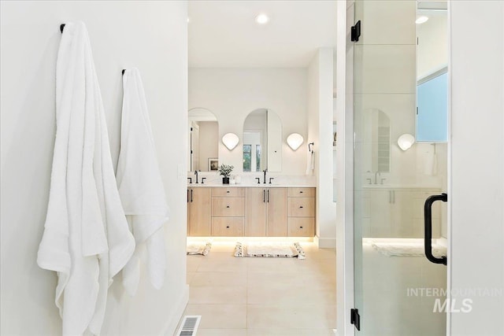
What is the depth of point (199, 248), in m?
4.05
